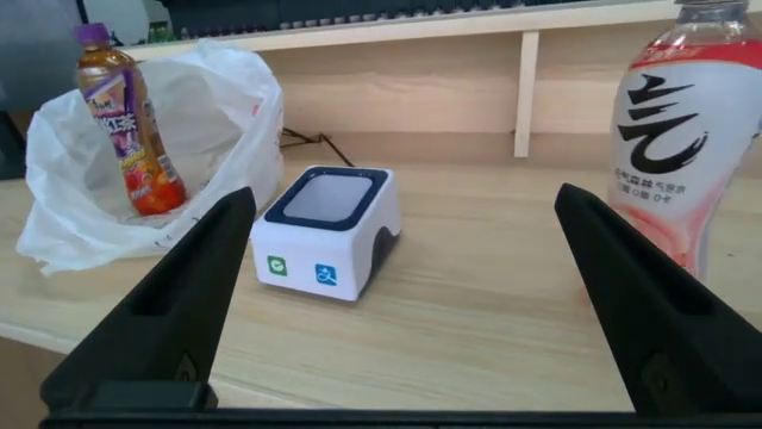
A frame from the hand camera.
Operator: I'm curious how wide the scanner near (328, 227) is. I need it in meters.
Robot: 0.119 m
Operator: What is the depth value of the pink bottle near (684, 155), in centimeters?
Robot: 19.8 cm
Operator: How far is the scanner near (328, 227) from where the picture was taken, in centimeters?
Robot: 30.3 cm
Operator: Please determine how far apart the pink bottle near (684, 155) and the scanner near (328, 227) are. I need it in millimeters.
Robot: 224 mm
